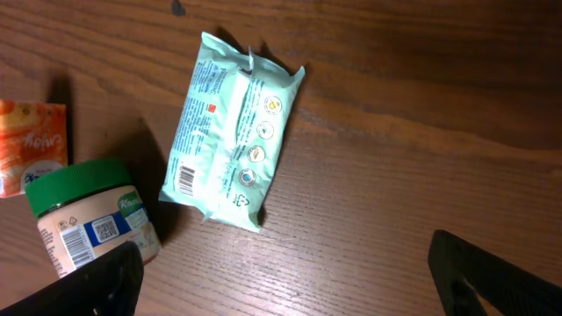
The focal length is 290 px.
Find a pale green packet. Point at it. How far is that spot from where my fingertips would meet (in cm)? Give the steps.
Where the fingertips would meet: at (277, 261), depth: about 9.5 cm
Pale green packet: at (242, 88), depth: about 19.5 cm
Ahead = object depth - fingertip depth = 19.5 - 9.5 = 10.0 cm
Right of the fingertips: about -2.4 cm
Down from the fingertips: about -8.2 cm
Straight-line distance = sqrt(ahead^2 + right^2 + down^2) = sqrt(10.0^2 + (-2.4)^2 + (-8.2)^2) = 13.2 cm
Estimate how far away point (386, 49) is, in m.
0.195
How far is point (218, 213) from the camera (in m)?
0.213
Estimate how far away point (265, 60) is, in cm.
20.6
